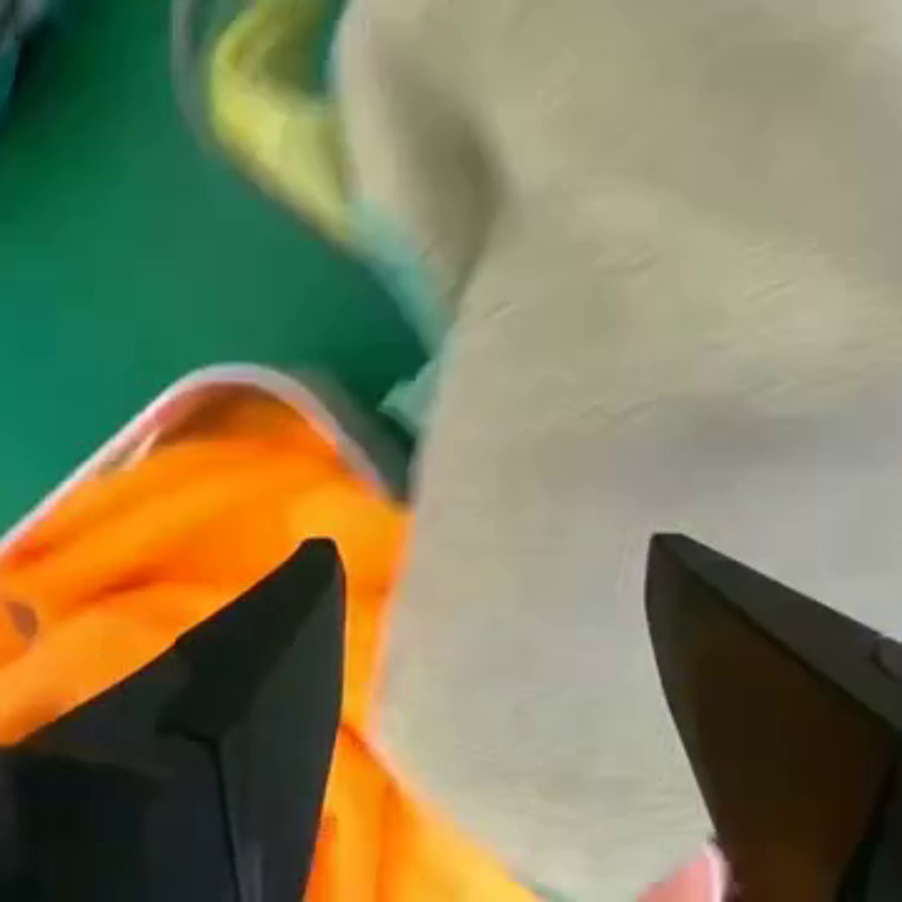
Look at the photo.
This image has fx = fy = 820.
I can touch the pale green towel at pixel (692, 326) with my fingertips by moving 41 mm to the right, 24 mm up and 55 mm forward.
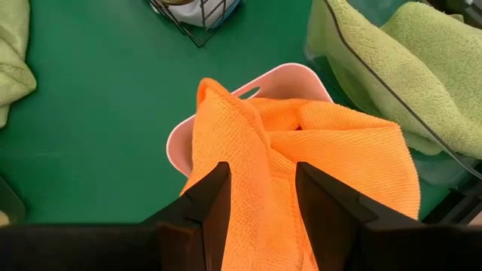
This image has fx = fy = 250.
I can touch the pink basket at pixel (282, 75) with my fingertips by moving 25 mm to the right, 30 mm up and 119 mm forward.
